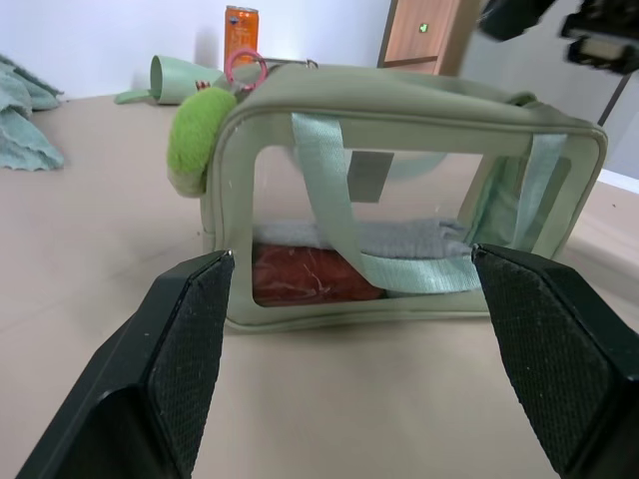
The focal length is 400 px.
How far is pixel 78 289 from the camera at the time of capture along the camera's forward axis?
0.859 feet

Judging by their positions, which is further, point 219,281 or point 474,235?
point 474,235

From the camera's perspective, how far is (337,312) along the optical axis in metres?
0.268

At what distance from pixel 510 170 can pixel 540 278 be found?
8.36 inches

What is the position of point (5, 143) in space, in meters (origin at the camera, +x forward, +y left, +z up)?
(0.387, 0.316, 0.097)

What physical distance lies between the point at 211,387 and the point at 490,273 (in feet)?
0.224

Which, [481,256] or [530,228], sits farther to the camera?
[530,228]

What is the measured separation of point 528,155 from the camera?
9.49 inches

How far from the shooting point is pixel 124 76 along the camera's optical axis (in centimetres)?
61.2

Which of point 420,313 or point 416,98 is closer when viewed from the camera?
point 416,98

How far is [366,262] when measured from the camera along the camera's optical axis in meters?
0.238

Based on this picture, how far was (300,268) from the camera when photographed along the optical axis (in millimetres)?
254

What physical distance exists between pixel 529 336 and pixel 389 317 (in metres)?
0.209

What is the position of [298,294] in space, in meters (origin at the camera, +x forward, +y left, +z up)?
(0.249, 0.014, -0.035)

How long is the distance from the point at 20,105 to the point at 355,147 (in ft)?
1.301

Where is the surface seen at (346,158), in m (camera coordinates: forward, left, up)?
(0.208, -0.014, 0.043)

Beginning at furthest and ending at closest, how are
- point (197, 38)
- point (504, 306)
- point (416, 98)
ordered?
point (197, 38) > point (416, 98) > point (504, 306)

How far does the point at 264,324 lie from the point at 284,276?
37 millimetres

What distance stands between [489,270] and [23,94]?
0.572 meters

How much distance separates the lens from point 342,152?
0.674 ft

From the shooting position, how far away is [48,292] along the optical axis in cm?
25.5

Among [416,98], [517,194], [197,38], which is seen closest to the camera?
[416,98]

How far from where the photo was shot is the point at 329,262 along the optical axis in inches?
10.21
